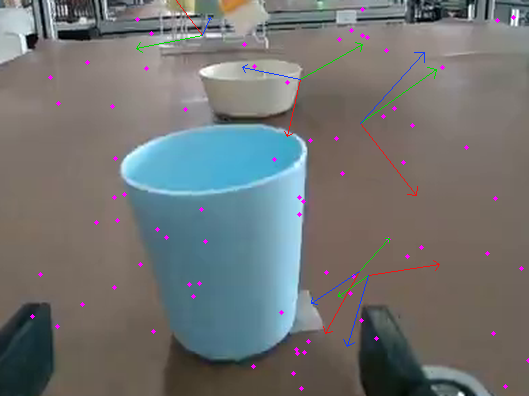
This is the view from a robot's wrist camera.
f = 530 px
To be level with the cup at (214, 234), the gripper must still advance 4.3 cm.
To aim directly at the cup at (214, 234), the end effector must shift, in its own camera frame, up.
